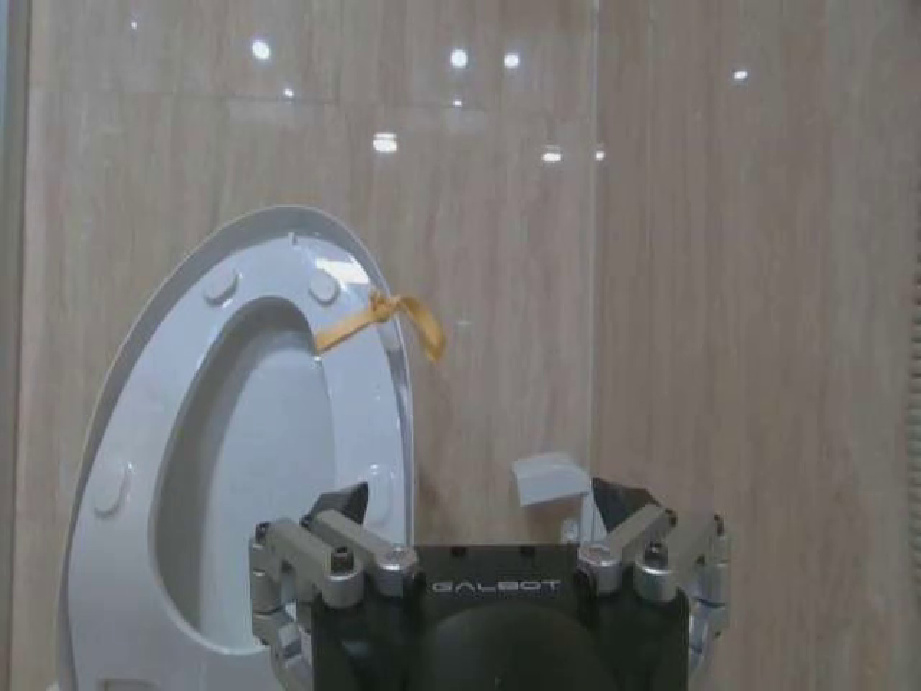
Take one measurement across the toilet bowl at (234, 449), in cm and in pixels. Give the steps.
Real size ≈ 38.1 cm
Edges: (85, 449), (412, 449)
Apparent size = 412 − 85 = 327 px
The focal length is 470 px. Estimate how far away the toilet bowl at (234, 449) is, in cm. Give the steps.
Depth = focal length × real size / apparent size = 470 × 38.1 / 327 = 54.8 cm
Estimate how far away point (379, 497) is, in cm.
49.4
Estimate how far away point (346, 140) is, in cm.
85.8
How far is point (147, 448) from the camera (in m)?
0.526
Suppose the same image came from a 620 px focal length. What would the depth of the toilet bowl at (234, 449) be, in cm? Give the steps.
Depth = focal length × real size / apparent size = 620 × 38.1 / 327 = 72.2 cm
